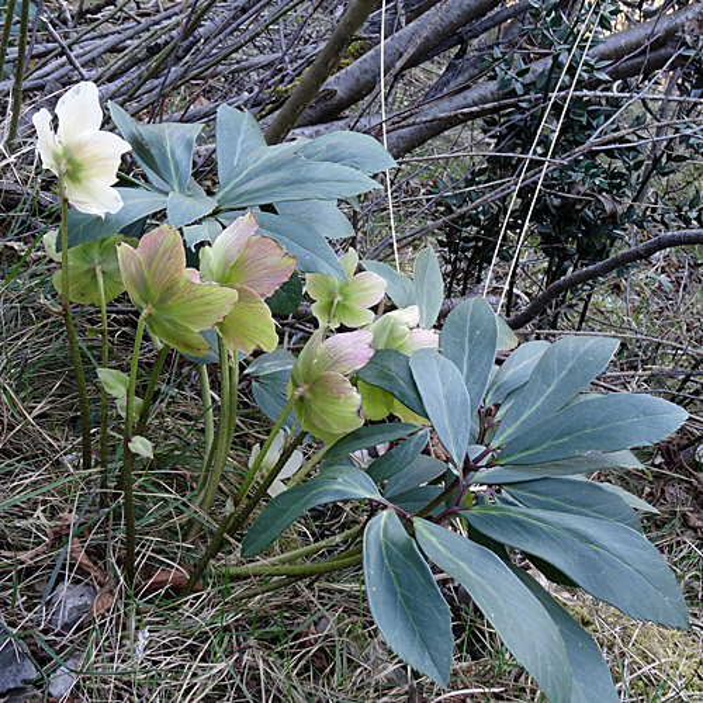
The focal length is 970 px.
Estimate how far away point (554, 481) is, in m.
0.592
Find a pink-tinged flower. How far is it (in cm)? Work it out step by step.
Pixel: (248, 280)
Edges: (242, 217), (252, 350)
Size in pixels = √((252 − 242)² + (350 − 217)²) = 133 px
Physical size ≈ 7.9 cm
Distance from the camera = focal length × physical size ÷ size in pixels = 970 × 7.9 ÷ 133 = 57.6 cm
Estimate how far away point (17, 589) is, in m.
0.655
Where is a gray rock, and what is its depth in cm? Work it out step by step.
Pixel: (71, 605)
Edges: (54, 627), (86, 584)
Size in pixels = √((86 − 54)² + (627 − 584)²) = 54 px
Physical size ≈ 3.7 cm
Distance from the camera = focal length × physical size ÷ size in pixels = 970 × 3.7 ÷ 54 = 66.5 cm
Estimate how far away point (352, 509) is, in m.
0.860
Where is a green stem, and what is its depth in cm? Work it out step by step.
Pixel: (71, 326)
Edges: (59, 175), (87, 467)
Size in pixels = √((87 − 59)² + (467 − 175)²) = 293 px
Physical size ≈ 18.8 cm
Distance from the camera = focal length × physical size ÷ size in pixels = 970 × 18.8 ÷ 293 = 62.2 cm
